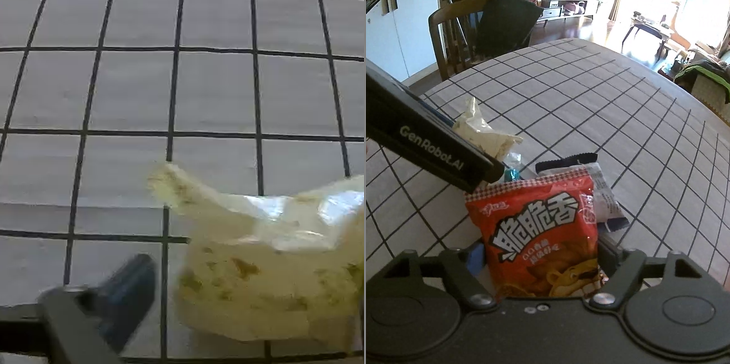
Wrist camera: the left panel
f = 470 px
Input: Estimate the true distance between the pale yellow bag @ <281, 267> and the surface at <193, 62>. No need to be exact.
Output: I get 124 mm.
Input: Is the surface at <289, 204> nearer to the point the photo was taken from than the surface at <330, 174>?
Output: Yep.
Input: Say the depth of the pale yellow bag @ <281, 267>. No need to be exact.
Output: Depth: 125 mm.
Input: Please determine whether the surface at <321, 313> is closer to the camera than the surface at <359, 348>.
Output: Yep.
Input: I'd like to know the distance between the surface at <235, 276> and the surface at <346, 209>. No need to be exact.
Output: Roughly 37 mm.
Input: How much farther from the viewer is the surface at <193, 62> than the surface at <235, 276>? No need to be exact.
Output: That's about 89 mm.
Input: What is the depth value of the surface at <346, 209>? No need to be exact.
Output: 129 mm or so.
Input: What's the 3D distance the surface at <330, 174> to the surface at <289, 204>? No need to be exact.
Output: ~70 mm
